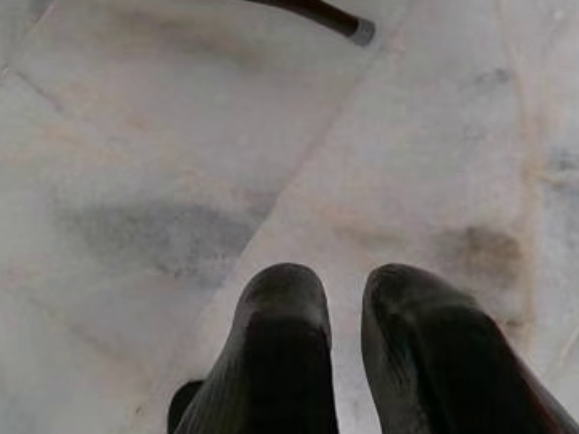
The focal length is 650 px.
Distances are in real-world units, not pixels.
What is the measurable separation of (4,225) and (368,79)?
1.366 ft

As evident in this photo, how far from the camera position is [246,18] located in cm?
71.4

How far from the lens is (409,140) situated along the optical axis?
70.3 centimetres

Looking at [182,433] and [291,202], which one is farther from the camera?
[291,202]

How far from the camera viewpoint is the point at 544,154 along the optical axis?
71.1 cm

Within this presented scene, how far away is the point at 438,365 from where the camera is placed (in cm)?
6.9

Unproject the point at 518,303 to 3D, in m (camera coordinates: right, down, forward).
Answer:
(0.239, 0.091, 0.686)

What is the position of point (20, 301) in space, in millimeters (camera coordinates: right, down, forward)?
(-276, 87, 644)

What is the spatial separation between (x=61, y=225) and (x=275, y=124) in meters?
0.25

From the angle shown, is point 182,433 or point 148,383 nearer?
point 182,433

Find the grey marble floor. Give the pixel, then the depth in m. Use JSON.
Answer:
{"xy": [61, 233], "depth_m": 0.660}

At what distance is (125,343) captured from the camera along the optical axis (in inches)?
25.34

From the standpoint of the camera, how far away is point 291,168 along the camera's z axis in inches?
27.08

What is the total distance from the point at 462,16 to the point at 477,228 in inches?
9.28

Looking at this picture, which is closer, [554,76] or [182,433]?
[182,433]

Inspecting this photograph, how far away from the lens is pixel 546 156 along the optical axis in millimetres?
710

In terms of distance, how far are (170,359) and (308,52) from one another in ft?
1.18

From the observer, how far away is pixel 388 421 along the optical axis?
8.3cm
